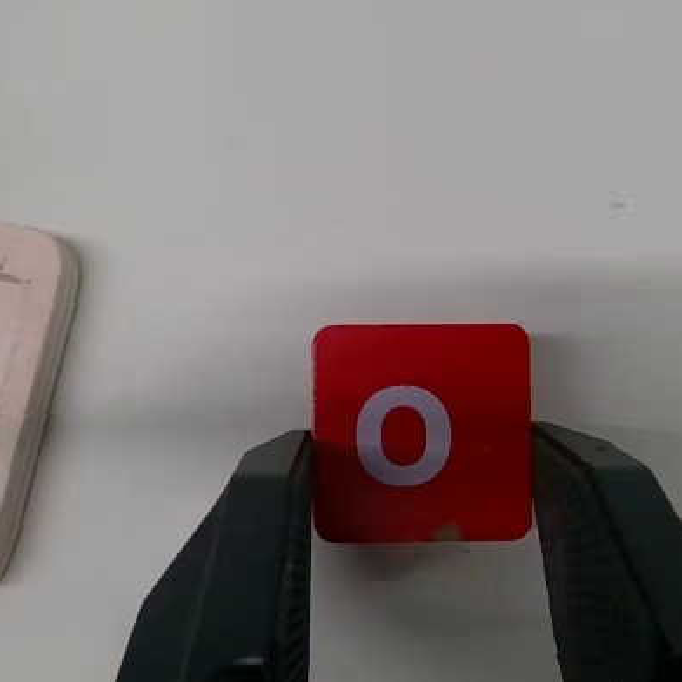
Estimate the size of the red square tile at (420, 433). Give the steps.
Physical size: about 3.0 cm
Opposite edges: (314, 434), (529, 432)
Apparent size = sqrt((529 - 314)^2 + (434 - 432)^2) = 215 px
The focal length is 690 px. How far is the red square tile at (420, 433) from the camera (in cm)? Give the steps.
Depth = focal length * physical size / apparent size = 690 * 3.0 / 215 = 9.6 cm
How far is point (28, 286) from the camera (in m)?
0.128
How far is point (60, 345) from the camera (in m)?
0.126
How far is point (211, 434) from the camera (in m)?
0.124
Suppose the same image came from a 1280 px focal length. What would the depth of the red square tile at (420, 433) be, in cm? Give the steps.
Depth = focal length * physical size / apparent size = 1280 * 3.0 / 215 = 17.9 cm
